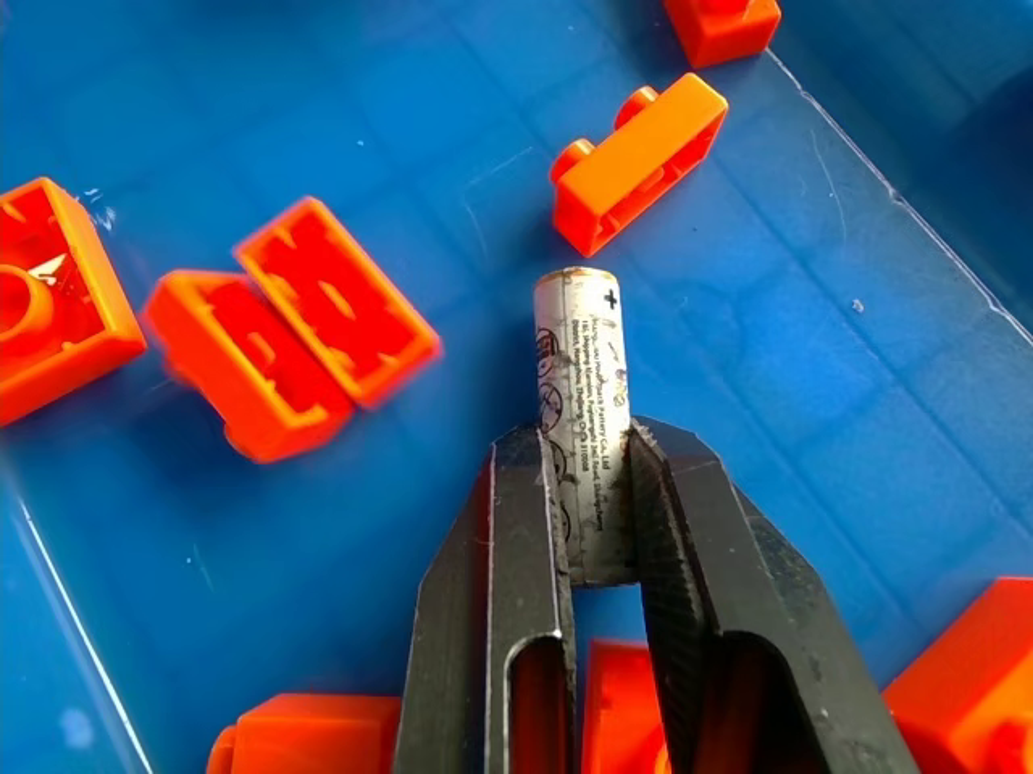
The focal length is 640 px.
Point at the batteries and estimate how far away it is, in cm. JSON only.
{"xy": [578, 379], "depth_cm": 9.5}
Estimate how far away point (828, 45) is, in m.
0.135
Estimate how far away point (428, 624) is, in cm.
6.3
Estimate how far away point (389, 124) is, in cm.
13.0
